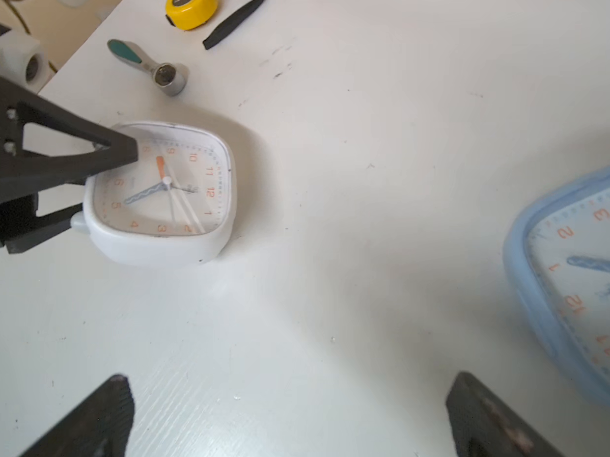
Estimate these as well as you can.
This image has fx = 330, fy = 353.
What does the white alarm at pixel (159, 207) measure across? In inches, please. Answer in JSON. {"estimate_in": 3.7}
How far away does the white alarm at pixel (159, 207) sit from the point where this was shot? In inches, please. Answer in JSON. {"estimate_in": 8.5}
